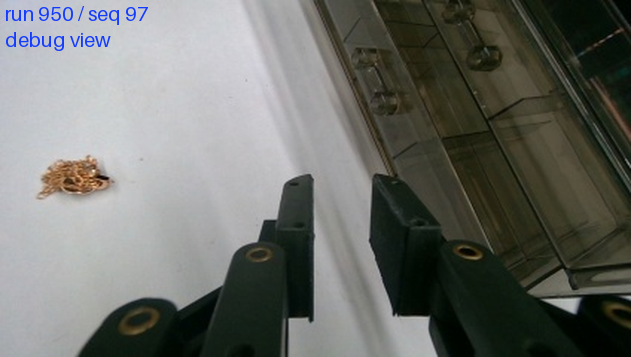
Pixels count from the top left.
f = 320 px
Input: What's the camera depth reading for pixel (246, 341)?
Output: 4.8 centimeters
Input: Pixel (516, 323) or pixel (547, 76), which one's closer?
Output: pixel (516, 323)
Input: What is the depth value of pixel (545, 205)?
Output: 13.6 centimeters
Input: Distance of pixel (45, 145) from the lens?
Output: 13.4 centimeters
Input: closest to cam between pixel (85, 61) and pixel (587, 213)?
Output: pixel (587, 213)
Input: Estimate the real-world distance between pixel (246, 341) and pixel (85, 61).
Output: 16.6 centimeters
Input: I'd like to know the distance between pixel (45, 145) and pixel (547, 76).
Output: 20.6 centimeters
